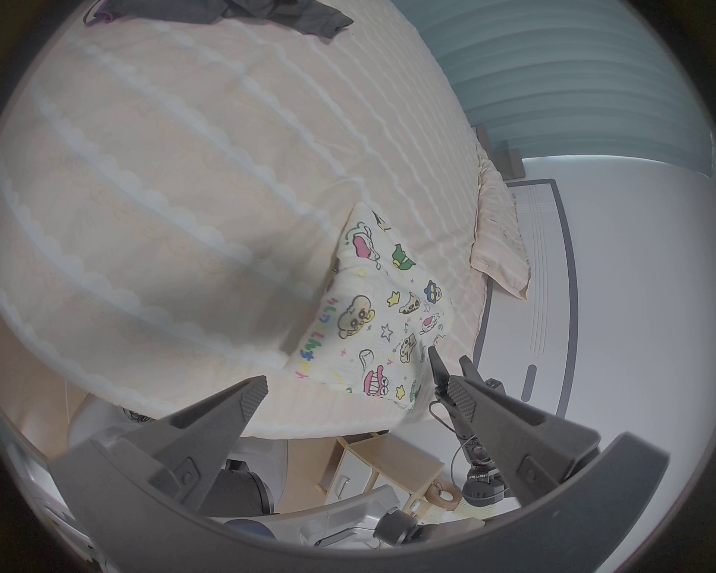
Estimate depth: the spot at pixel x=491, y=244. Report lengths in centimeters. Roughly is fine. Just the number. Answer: 63
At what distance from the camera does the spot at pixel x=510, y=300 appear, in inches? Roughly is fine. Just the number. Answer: 31
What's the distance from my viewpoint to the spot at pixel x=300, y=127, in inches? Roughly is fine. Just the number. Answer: 7
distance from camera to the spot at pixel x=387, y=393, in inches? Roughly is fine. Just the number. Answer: 10
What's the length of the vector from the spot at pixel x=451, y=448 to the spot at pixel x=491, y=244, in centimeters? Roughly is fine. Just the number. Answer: 94
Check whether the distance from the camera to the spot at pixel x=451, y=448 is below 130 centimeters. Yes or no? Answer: Yes
